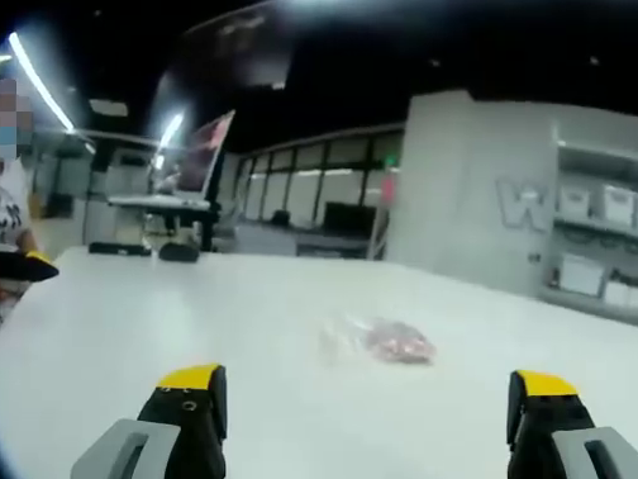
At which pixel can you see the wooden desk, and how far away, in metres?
wooden desk not found

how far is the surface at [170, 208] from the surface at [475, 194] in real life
about 2.690 meters

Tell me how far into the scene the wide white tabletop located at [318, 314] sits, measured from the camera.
about 0.397 meters

